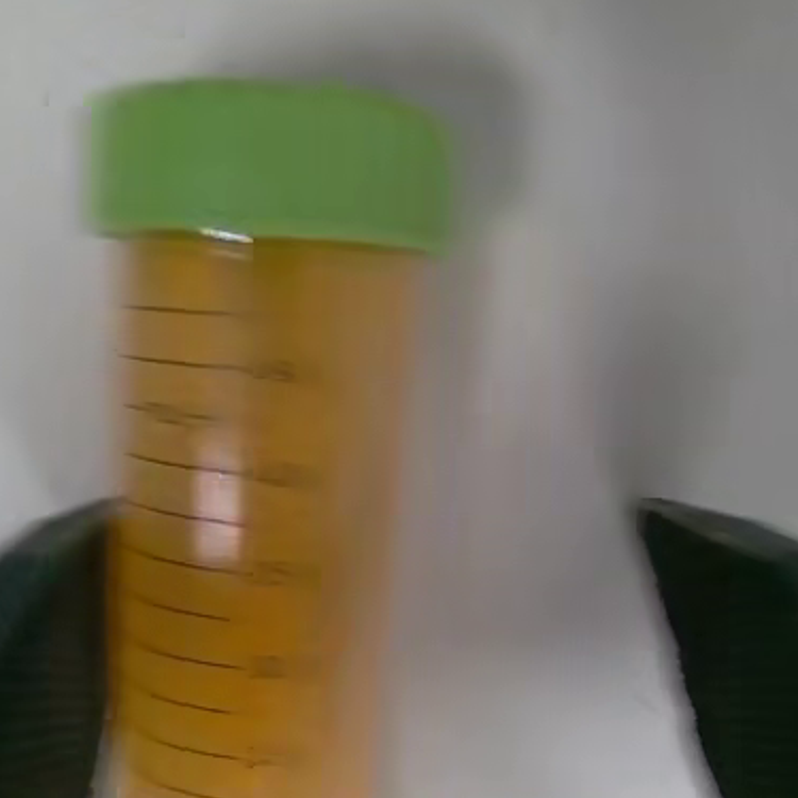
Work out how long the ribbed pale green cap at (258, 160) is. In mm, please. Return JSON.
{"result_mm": 31}

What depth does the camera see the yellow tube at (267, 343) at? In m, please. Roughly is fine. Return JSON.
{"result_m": 0.07}

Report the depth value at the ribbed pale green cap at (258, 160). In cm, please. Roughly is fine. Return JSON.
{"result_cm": 7}

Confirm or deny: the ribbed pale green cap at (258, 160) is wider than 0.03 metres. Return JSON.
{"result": false}

